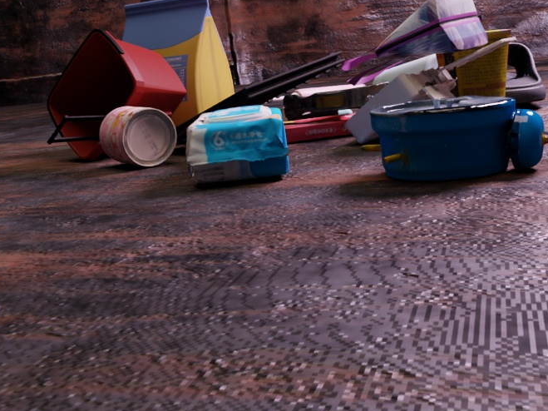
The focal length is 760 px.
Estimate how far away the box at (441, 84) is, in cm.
86.2
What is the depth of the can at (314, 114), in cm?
113.4
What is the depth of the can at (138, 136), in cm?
87.4
